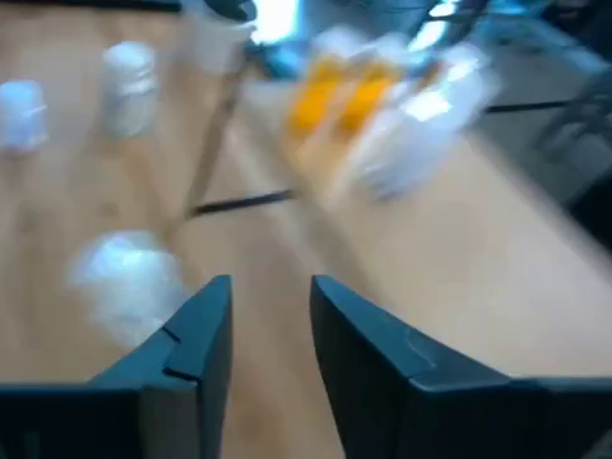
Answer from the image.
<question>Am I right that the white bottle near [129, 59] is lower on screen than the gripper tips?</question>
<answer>No</answer>
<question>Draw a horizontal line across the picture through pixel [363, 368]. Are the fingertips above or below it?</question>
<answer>Above</answer>
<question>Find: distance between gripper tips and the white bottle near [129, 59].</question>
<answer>About 355 mm</answer>
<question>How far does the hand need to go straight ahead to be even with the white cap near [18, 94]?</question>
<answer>About 280 mm</answer>
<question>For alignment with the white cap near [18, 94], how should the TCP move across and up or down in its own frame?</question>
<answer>207 mm to the left, 41 mm up</answer>
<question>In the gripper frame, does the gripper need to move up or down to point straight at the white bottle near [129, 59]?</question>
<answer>Up</answer>
